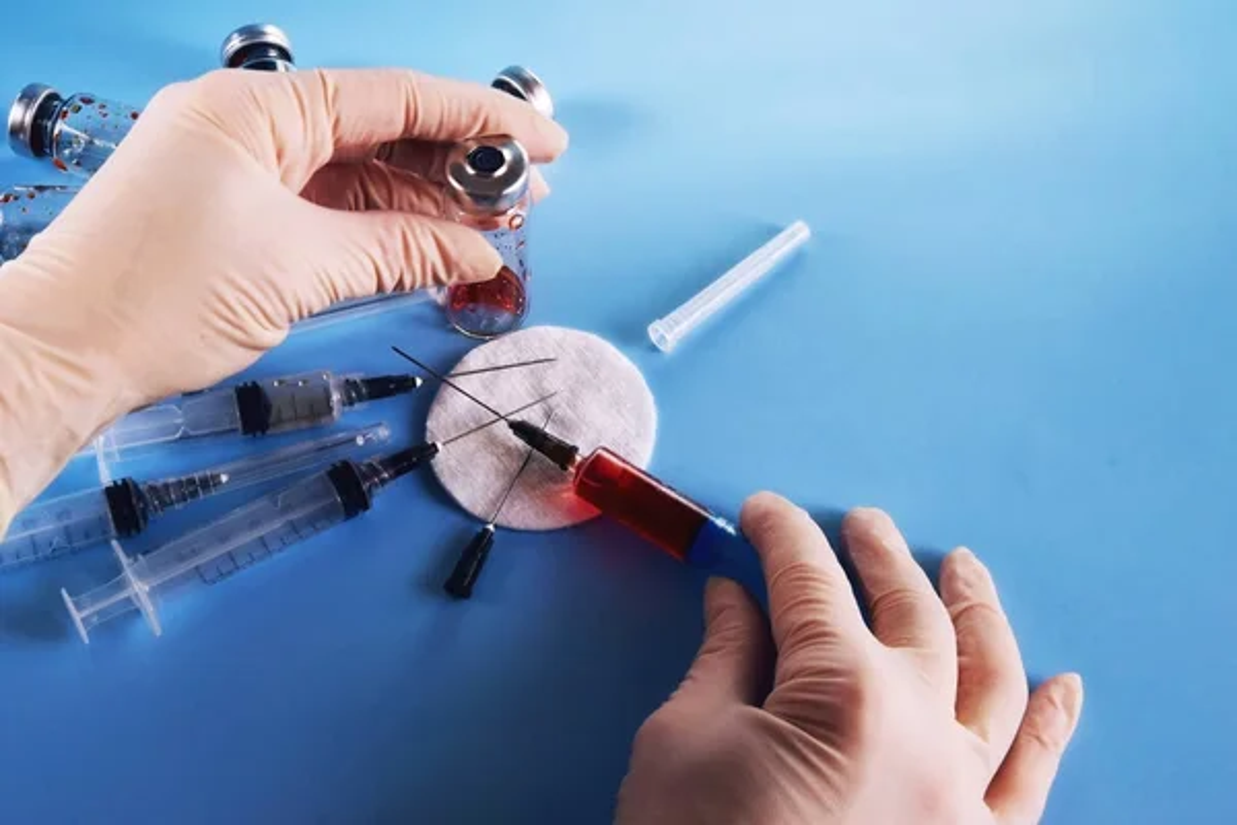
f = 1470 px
The vial metal cap @ (487, 174) and the empty plastic syringe @ (248, 533) are 10.7 centimetres apart.
The distance between the lens and the syringe with red liquid @ (623, 491) is 35.8 centimetres.
From the lens, the empty plastic syringe @ (248, 533) is about 35.9 centimetres away.
The camera sees the plastic needle cap @ (726, 287) at a depth of 40.0 centimetres.
